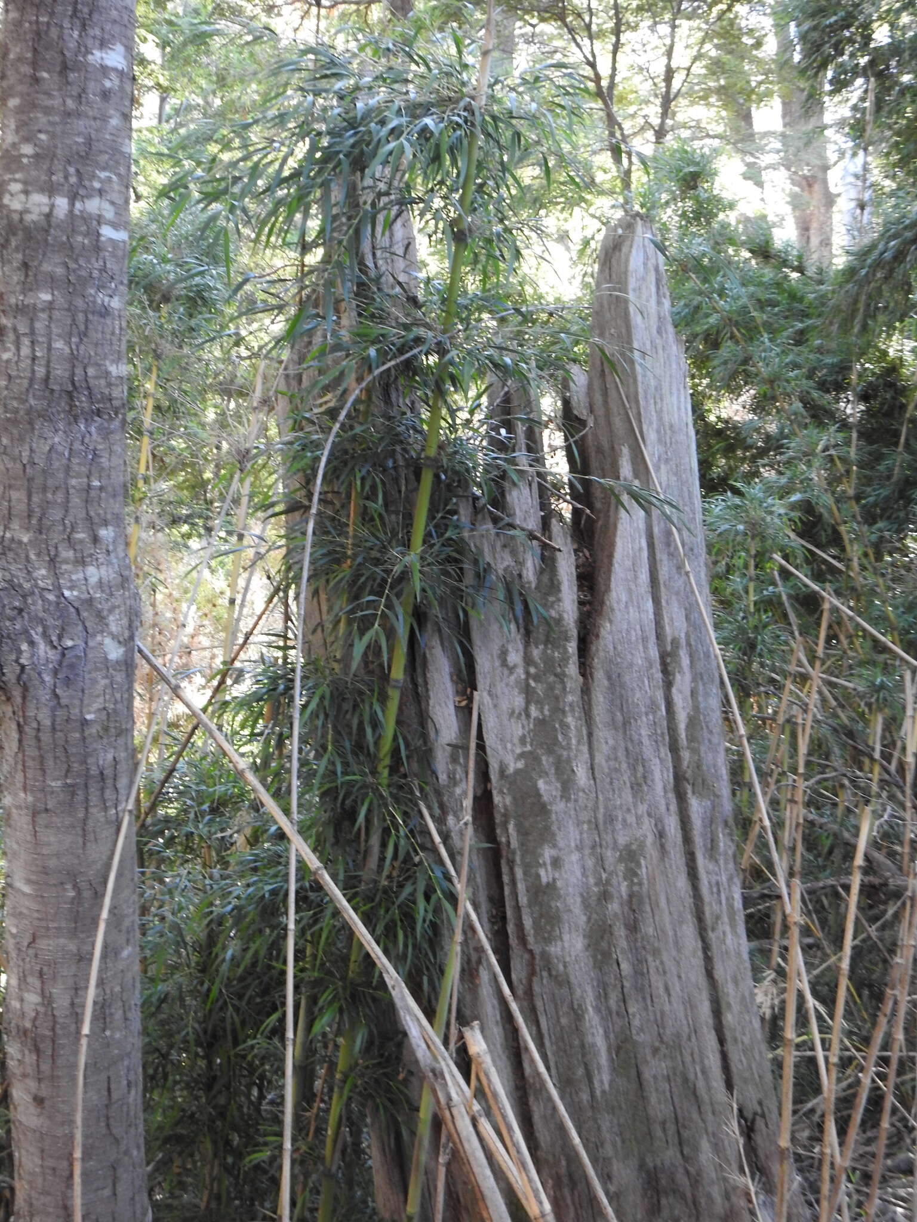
width (the green bamboo culm located at x=402, y=659): 0.03m
the green bamboo culm located at x=402, y=659 distance from viewpoint: 3.39m
